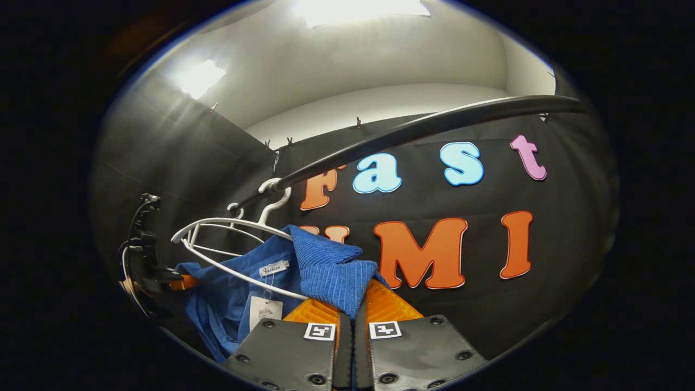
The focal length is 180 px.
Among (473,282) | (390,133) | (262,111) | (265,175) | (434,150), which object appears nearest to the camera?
(390,133)

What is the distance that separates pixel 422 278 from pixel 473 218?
1.052 feet

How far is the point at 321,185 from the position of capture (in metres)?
0.932

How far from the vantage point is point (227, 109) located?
189.9cm

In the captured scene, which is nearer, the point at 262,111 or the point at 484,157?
the point at 484,157

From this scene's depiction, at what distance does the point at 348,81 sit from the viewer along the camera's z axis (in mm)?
1674

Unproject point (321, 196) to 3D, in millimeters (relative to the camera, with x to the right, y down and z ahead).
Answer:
(-146, -20, 904)

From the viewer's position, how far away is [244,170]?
3.280ft

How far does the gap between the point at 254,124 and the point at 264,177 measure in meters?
1.878

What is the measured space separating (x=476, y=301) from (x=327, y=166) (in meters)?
0.736

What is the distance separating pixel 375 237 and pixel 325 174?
487 mm

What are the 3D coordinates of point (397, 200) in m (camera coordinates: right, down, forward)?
(0.204, 0.005, 0.706)

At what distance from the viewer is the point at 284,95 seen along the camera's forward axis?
6.206ft

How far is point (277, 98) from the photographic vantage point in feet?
6.326

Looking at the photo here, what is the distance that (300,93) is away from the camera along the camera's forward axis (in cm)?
189.1

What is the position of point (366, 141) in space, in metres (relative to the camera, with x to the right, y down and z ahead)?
(0.017, -0.063, 0.157)

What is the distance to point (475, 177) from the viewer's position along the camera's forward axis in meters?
0.566

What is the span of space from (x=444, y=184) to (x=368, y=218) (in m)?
0.361

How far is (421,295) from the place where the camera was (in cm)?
52.8

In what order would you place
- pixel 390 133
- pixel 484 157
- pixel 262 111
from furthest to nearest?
1. pixel 262 111
2. pixel 484 157
3. pixel 390 133

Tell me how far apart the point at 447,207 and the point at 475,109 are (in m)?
0.580

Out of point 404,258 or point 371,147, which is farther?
point 404,258

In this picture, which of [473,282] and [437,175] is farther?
[437,175]
